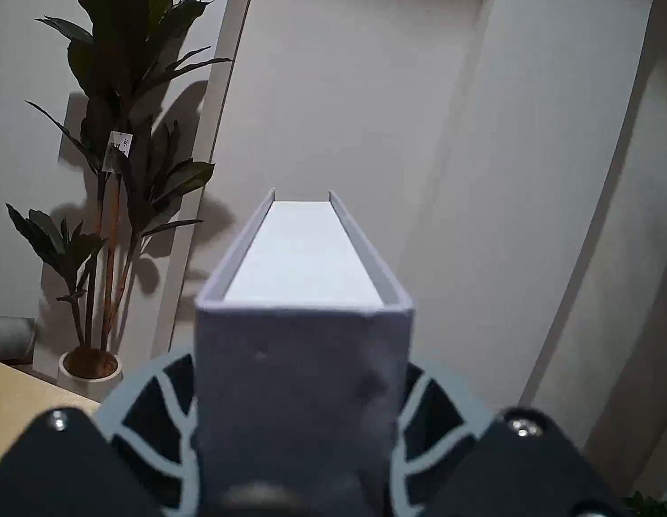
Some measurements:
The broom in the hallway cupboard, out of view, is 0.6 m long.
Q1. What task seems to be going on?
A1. The gripper seems to be holding or moving a thick hardcover book.

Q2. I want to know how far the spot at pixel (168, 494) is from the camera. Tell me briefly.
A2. About 7.2cm.

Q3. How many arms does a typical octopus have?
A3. Eight arms

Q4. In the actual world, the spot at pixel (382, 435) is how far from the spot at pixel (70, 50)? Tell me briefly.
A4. 131.0cm

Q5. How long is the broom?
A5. The broom is 0.6 m long.

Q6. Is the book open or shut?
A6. Shut

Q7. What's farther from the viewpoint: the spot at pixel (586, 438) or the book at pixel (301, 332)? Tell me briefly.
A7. Farther: the spot at pixel (586, 438)

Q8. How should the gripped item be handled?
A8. Grip it firmly across both covers so that it stays shut and doesn't slip.

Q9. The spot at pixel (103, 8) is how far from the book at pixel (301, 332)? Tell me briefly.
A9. I'd say 124.5cm.

